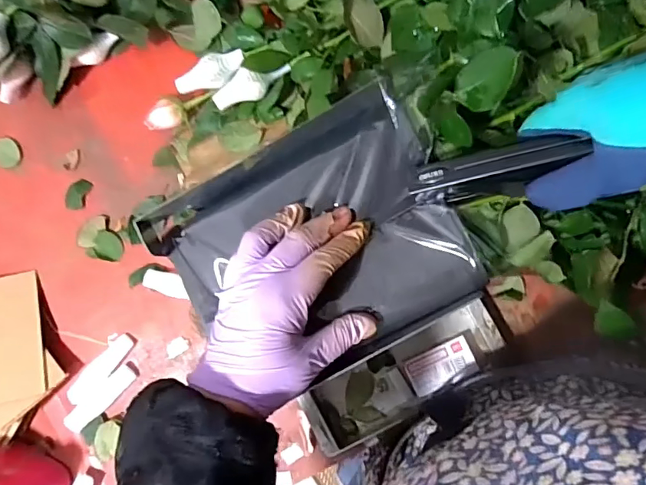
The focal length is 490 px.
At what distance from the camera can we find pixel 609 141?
0.275 meters

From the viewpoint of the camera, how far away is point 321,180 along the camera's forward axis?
0.364 metres

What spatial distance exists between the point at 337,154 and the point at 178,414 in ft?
0.679

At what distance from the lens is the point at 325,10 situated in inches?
18.79

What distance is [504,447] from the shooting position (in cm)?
28.0

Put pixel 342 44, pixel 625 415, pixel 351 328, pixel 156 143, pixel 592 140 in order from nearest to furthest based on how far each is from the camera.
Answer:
1. pixel 625 415
2. pixel 592 140
3. pixel 351 328
4. pixel 342 44
5. pixel 156 143

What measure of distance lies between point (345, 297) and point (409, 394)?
195 mm

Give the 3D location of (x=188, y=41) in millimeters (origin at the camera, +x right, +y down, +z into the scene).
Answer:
(-147, -220, 530)

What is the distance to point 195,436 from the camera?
0.279 metres

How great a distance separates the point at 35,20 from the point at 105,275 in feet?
0.915

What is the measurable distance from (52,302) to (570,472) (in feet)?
1.744

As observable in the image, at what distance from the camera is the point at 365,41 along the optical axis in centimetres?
47.0

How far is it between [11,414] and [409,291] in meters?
0.433

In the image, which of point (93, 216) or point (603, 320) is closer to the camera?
point (603, 320)

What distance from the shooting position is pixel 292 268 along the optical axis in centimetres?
32.3

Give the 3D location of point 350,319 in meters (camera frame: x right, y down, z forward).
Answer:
(0.019, 0.053, 0.337)

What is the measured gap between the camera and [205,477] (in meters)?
0.268

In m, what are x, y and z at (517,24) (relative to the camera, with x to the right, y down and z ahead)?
(0.152, -0.170, 0.378)

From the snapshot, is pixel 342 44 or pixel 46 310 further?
pixel 46 310

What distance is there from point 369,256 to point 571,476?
0.188 metres

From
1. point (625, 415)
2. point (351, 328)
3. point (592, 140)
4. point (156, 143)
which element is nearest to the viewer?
point (625, 415)

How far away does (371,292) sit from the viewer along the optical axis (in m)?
0.356

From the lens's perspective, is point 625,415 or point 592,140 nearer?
point 625,415
